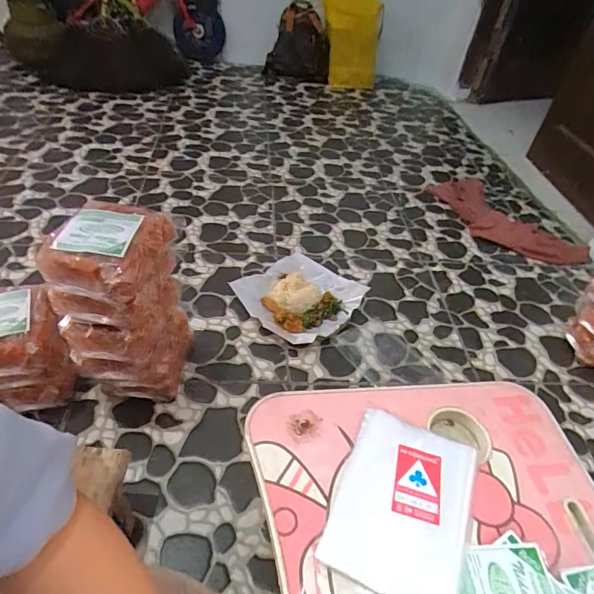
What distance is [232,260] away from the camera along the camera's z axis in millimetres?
1033

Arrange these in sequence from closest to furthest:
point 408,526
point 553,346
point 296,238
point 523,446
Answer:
point 408,526, point 523,446, point 553,346, point 296,238

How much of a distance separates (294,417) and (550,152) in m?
1.302

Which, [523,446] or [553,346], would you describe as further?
[553,346]

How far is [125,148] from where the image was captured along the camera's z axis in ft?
4.020

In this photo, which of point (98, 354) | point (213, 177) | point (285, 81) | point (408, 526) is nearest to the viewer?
point (408, 526)

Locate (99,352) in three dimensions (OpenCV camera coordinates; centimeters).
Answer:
(-27.7, 7.8, 59.1)

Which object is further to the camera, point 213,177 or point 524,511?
point 213,177

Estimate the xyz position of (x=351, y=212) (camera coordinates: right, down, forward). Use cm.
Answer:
(15.6, -24.3, 120.2)

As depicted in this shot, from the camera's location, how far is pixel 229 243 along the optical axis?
1062 mm

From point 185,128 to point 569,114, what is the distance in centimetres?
113.6

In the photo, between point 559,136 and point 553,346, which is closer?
point 553,346

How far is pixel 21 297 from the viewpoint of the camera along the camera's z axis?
64.6 centimetres

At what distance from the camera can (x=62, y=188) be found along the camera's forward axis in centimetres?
107.8

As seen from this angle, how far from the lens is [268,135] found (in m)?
1.378

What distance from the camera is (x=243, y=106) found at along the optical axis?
55.74 inches

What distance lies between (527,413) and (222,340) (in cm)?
56.2

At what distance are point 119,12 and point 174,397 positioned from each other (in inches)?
49.29

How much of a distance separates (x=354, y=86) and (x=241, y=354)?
3.928 feet

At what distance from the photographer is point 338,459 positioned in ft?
1.561

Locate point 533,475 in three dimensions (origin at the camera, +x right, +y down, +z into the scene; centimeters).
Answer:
(26.6, 20.1, 47.3)

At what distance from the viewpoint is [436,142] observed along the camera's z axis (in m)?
1.513

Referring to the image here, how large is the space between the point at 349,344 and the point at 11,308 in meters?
0.604
